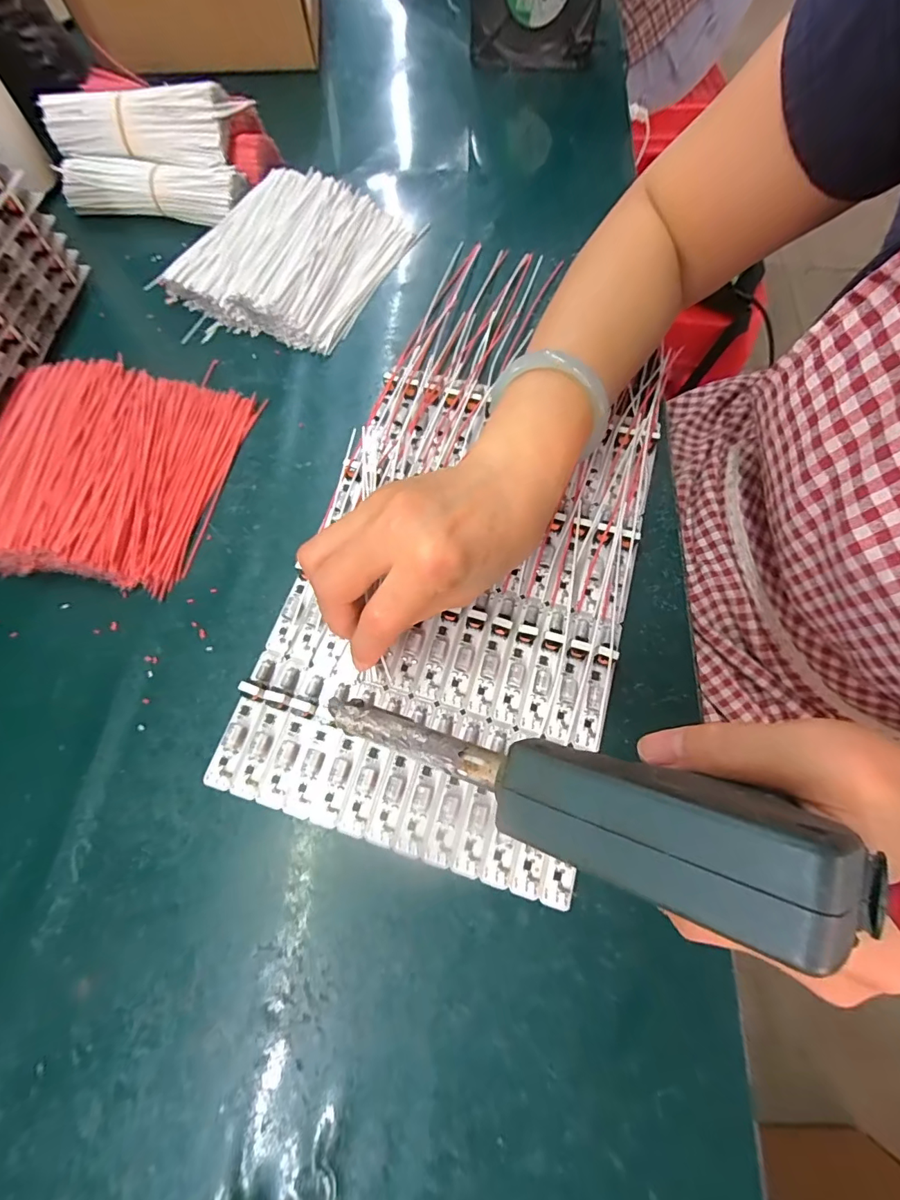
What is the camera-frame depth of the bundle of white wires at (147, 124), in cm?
37.7
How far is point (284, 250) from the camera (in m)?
0.351
